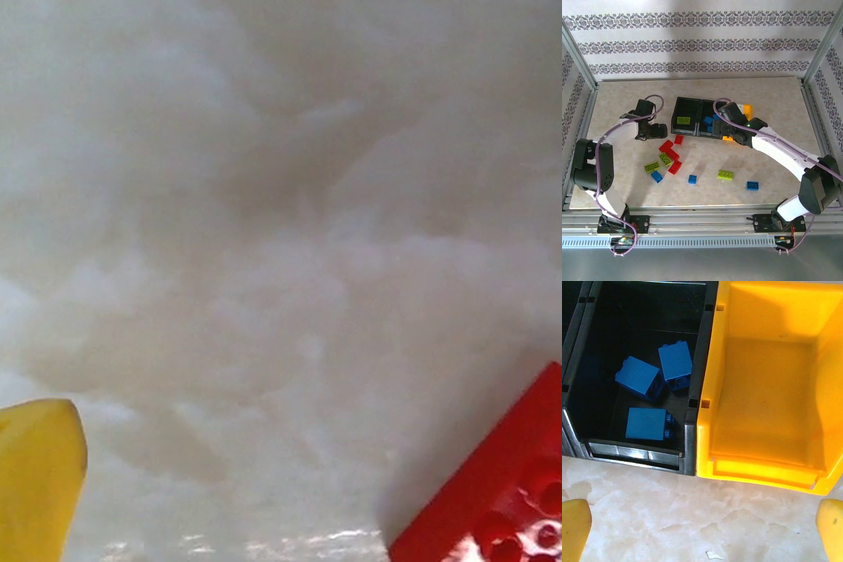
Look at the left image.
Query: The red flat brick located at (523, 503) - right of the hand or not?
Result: Yes.
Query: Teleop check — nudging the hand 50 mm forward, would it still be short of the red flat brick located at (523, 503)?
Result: No.
